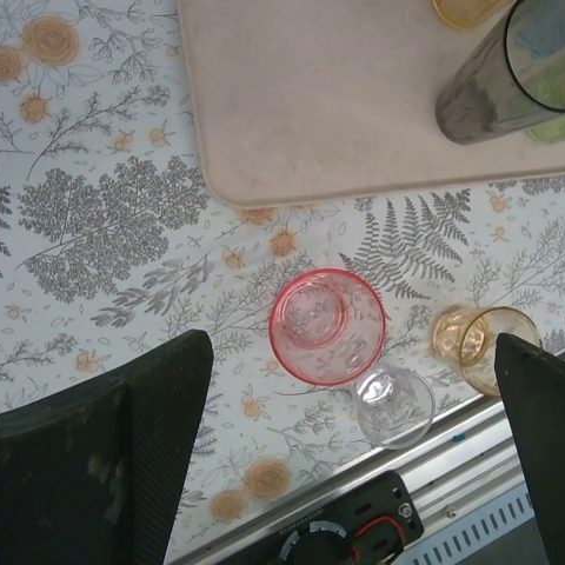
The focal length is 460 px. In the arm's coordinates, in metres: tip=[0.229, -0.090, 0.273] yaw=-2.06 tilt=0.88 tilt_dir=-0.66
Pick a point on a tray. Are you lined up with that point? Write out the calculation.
Tray: at (317, 91)
Going straight down, the gripper lands at: (293, 301)
Gap right in the image ≈ 0.020 m
Gap up in the image ≈ 0.185 m
Image right, in the arm's axes = (cos(yaw), sin(yaw)) = (cos(-2.06), sin(-2.06)) = (-0.470, -0.883)
Image up, in the arm's axes = (-sin(yaw), cos(yaw)) = (0.883, -0.470)
Move = gap right * image right + gap up * image up = 0.020 * (-0.470, -0.883) + 0.185 * (0.883, -0.470) = (0.154, -0.105) m
Goal = tip + move = (0.229, -0.090) + (0.154, -0.105) = (0.383, -0.195) m
Distance to move = sqrt(0.154^2 + (-0.105)^2) = 0.186 m
Lined up (within 0.02 m)? 0.186 >= 0.02, so no
